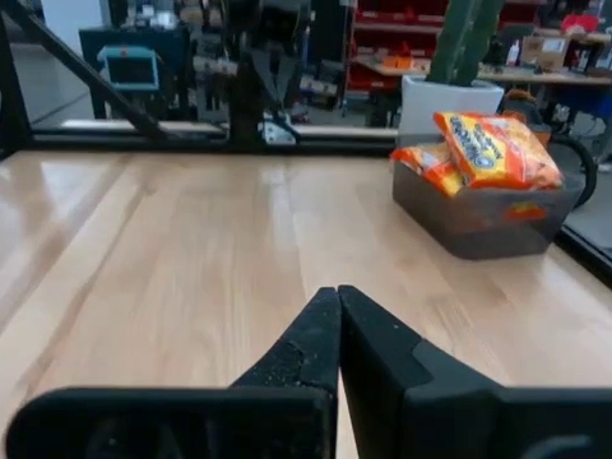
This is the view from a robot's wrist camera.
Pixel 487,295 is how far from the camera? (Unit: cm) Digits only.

39

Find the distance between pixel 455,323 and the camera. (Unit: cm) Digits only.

35

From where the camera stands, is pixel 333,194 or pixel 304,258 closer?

pixel 304,258

